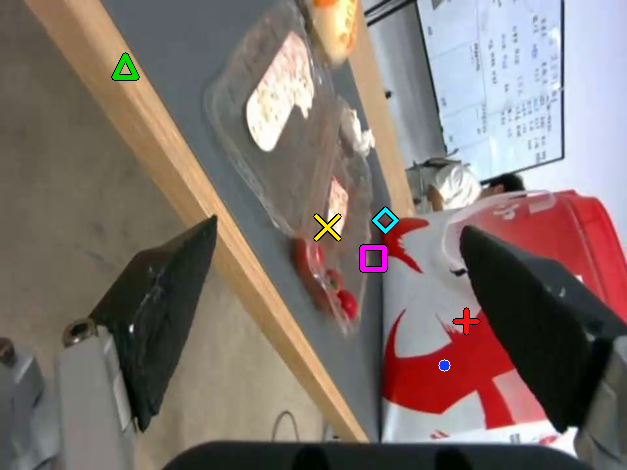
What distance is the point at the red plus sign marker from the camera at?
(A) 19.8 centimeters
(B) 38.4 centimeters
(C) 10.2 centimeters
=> B
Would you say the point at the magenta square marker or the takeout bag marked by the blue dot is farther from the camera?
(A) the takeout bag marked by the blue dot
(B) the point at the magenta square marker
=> B
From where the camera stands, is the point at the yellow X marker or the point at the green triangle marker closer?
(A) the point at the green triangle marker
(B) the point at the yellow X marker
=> A
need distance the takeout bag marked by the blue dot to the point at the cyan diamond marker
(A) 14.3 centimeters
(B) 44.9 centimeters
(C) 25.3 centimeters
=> C
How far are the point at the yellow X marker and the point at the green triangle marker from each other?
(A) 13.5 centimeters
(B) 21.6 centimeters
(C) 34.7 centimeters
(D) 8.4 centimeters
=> B
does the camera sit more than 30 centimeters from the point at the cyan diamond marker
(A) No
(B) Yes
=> B
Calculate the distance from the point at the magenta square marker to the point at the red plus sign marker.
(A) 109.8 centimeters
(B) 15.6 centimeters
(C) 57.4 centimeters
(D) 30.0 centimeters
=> B
